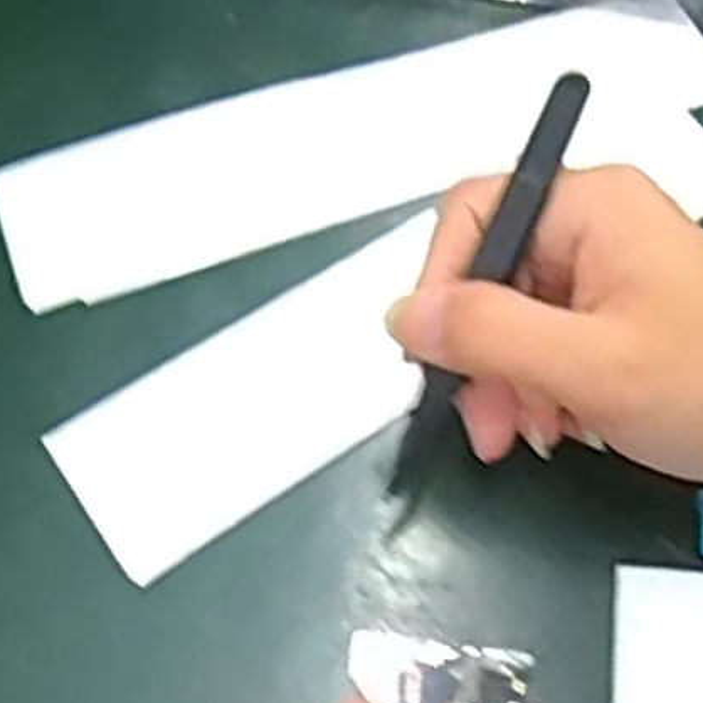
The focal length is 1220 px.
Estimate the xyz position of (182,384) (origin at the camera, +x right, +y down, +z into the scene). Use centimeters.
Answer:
(-4.7, 0.9, 34.6)

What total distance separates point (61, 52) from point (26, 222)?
7.0cm

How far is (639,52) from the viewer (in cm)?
39.7

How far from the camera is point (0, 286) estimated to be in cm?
35.6

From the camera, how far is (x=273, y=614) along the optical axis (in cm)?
32.0

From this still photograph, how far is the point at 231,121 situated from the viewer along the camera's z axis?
0.38m

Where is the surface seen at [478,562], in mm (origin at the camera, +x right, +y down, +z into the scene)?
(34, 55, 323)

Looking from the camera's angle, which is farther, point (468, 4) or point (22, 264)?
point (468, 4)

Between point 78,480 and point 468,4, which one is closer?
point 78,480

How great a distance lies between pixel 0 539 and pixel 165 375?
63 millimetres

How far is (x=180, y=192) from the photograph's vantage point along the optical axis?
37.4 cm

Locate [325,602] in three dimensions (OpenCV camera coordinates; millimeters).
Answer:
(-7, 65, 322)

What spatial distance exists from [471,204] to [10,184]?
0.15m

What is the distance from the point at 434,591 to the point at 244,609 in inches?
1.95

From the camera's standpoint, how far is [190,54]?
406 mm

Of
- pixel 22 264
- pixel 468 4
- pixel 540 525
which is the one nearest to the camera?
pixel 540 525

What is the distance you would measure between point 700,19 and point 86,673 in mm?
280

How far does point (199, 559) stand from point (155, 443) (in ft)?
0.11

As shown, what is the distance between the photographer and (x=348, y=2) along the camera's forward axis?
412mm

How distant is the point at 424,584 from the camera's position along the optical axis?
12.63 inches

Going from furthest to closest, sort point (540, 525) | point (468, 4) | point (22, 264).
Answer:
point (468, 4)
point (22, 264)
point (540, 525)

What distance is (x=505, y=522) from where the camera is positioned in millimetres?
325

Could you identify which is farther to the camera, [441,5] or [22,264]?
[441,5]
